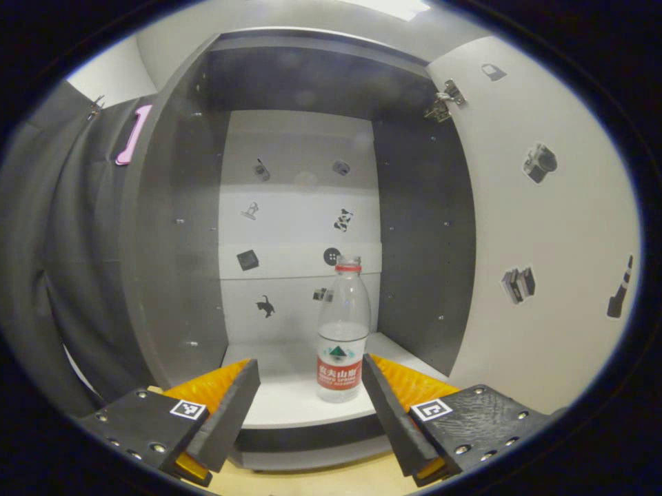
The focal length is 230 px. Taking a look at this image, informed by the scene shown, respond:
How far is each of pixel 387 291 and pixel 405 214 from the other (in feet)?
0.651

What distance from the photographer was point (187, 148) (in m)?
0.198

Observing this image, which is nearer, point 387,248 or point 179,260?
point 179,260

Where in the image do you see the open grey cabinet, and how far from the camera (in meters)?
[174,227], 0.190 meters

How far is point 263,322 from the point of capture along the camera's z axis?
0.436 meters

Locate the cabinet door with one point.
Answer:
[551,227]

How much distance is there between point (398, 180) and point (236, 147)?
1.177ft

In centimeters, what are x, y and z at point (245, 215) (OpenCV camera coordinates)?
(-17.2, -7.5, 41.9)

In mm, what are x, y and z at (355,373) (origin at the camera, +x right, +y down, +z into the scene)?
(36, 182, 241)

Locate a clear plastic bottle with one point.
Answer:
(343,333)

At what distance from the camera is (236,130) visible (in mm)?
401

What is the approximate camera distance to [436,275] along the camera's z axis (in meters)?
0.330

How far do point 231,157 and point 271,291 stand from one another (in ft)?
1.126

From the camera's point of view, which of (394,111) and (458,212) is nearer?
(458,212)

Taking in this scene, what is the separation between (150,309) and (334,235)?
389 mm

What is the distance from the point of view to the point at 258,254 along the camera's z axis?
0.429 meters

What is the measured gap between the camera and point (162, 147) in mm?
138

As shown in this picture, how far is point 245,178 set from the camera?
0.416 meters

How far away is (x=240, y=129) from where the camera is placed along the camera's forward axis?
0.403 m

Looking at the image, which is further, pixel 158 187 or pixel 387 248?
pixel 387 248
